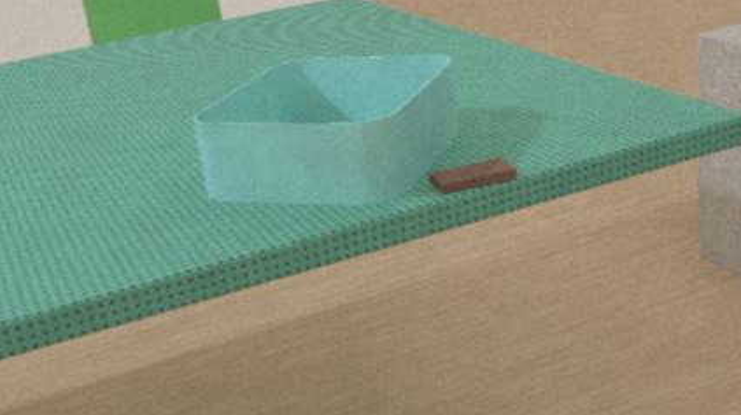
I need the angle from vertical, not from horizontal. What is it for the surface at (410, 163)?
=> 0 degrees.
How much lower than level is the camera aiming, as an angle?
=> 21 degrees.
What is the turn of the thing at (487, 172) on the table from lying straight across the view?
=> 17 degrees.
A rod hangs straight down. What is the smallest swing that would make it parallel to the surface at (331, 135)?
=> 0 degrees.
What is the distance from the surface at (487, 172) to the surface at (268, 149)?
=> 20 centimeters.
